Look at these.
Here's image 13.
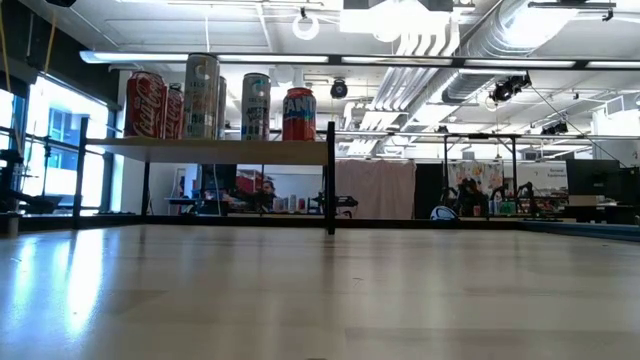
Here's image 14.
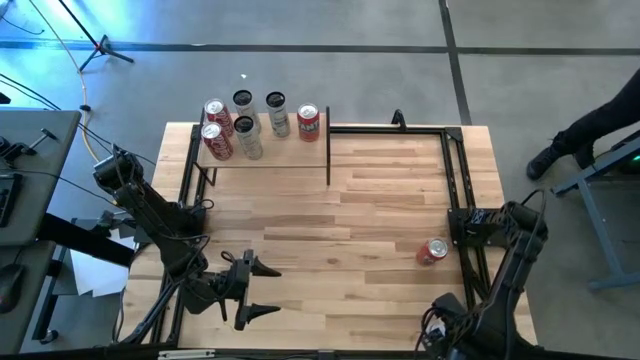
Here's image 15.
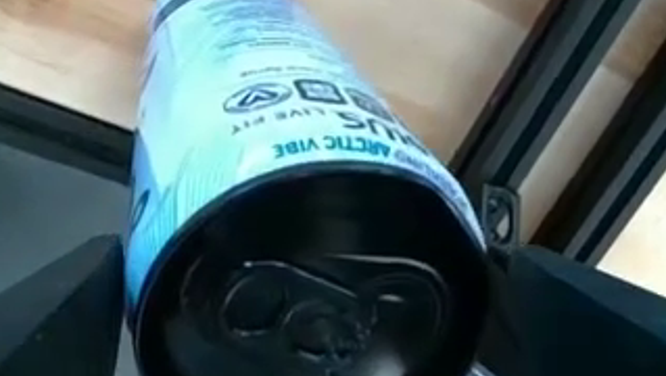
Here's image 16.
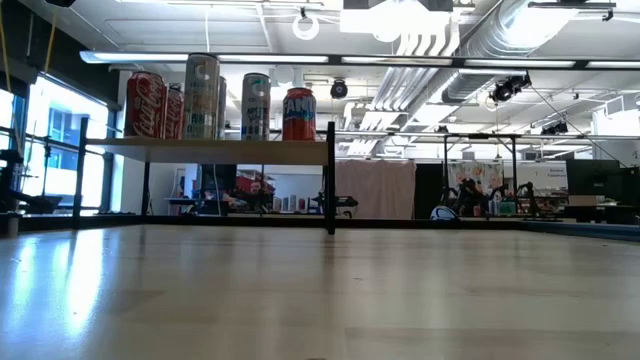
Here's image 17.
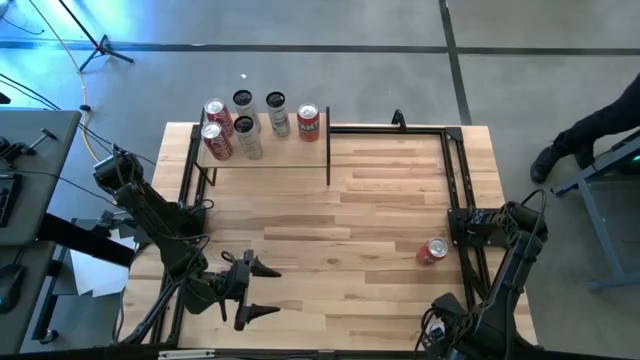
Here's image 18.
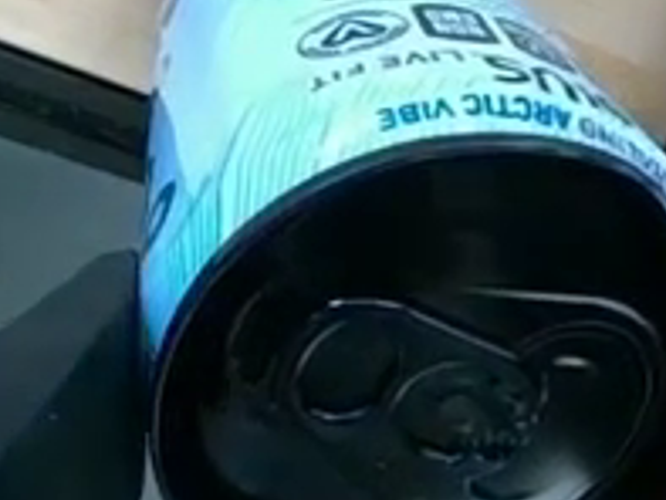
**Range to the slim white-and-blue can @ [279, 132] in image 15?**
9.6 cm

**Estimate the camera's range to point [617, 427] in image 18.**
10.1 cm

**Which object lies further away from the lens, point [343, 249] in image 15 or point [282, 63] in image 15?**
point [282, 63] in image 15

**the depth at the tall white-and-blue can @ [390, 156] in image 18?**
8.6 cm

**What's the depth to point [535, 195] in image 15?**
29.3 cm

